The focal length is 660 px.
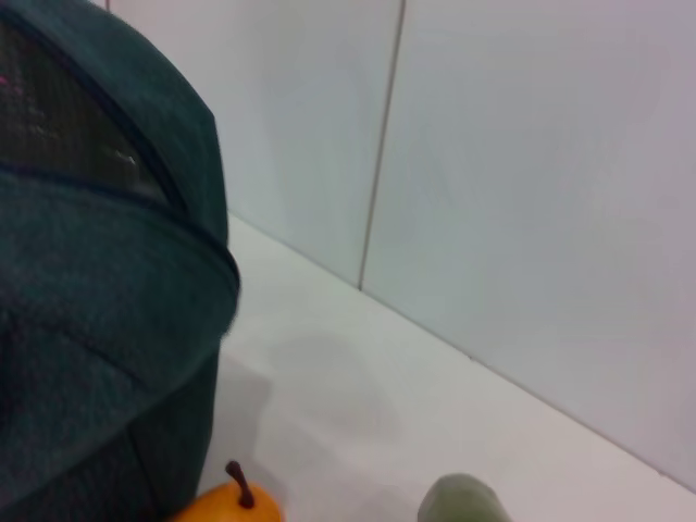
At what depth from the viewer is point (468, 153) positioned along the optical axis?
398 millimetres

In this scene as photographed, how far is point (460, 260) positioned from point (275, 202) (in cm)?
18.1

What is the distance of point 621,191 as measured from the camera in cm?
34.5

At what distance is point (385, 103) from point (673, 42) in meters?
0.176

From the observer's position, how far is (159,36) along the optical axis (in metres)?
0.576

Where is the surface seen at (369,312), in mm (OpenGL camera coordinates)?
(10, -36, -489)

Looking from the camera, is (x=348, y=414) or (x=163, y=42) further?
(x=163, y=42)

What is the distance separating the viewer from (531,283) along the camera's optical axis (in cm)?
39.8

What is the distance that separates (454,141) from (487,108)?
0.031 m

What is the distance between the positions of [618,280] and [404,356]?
5.93 inches

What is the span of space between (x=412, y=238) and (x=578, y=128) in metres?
0.138

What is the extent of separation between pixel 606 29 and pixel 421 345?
0.232 meters

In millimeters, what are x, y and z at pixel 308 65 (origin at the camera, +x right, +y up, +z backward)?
(-33, 139, -465)

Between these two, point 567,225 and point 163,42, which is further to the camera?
point 163,42

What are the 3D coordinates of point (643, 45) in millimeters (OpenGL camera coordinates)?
(137, 104, -317)

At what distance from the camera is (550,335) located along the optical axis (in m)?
0.402

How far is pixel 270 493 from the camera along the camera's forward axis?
1.067ft

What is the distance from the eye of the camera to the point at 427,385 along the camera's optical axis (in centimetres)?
42.3

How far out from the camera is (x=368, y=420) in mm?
385

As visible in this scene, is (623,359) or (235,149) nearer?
(623,359)

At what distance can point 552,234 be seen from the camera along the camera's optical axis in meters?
0.378
